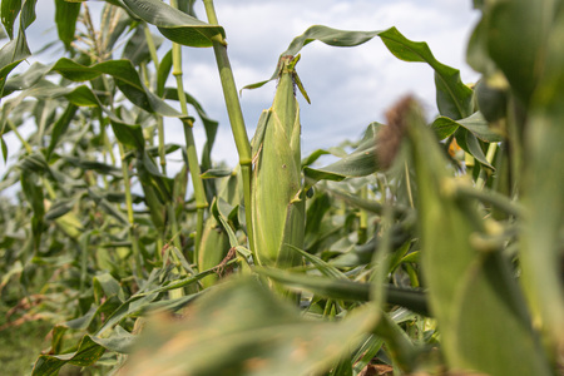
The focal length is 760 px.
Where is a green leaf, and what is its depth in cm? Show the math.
Location: (347, 288)
Endpoints: (255, 270), (426, 303)
Apparent size = √((426 − 255)² + (303 − 270)²) = 174 px
Real size ≈ 18.0 cm
Distance from the camera = focal length × real size ÷ apparent size = 760 × 18.0 ÷ 174 = 78.6 cm
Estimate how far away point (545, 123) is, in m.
0.70
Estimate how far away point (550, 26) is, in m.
0.72
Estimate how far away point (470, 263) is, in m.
0.72
